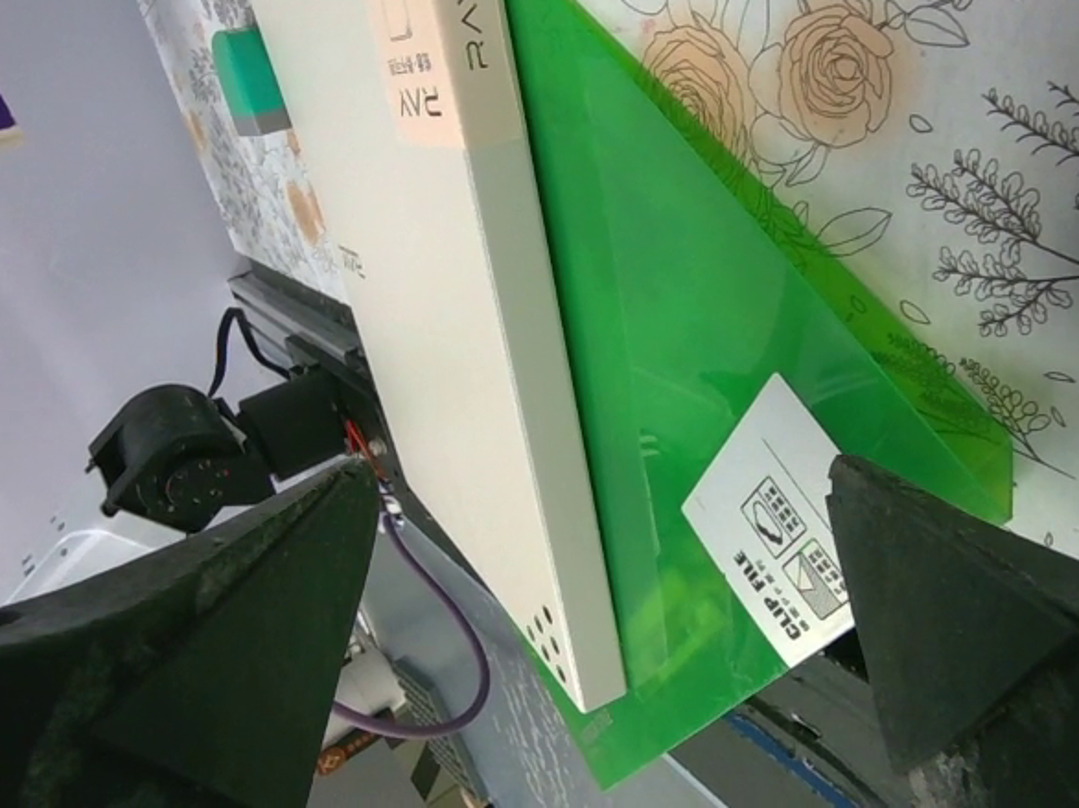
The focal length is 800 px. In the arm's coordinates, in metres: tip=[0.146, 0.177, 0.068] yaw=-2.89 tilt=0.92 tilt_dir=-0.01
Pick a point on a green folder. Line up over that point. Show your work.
Green folder: pixel (709, 297)
Spot straight below the gripper: (791, 366)
Error right in the picture ~ -0.029 m
Error up in the picture ~ 0.002 m
Picture right, in the arm's axes = (cos(yaw), sin(yaw)) = (cos(-2.89), sin(-2.89)) = (-0.969, -0.249)
Picture up, in the arm's axes = (-sin(yaw), cos(yaw)) = (0.249, -0.969)
Move = error right * picture right + error up * picture up = -0.029 * (-0.969, -0.249) + 0.002 * (0.249, -0.969) = (0.029, 0.005) m
New position = tip + move = (0.146, 0.177) + (0.029, 0.005) = (0.175, 0.182) m
Length of the move = sqrt(0.029**2 + 0.005**2) = 0.029 m
Lined up before the move (within 0.02 m)? 0.029 >= 0.02, so no
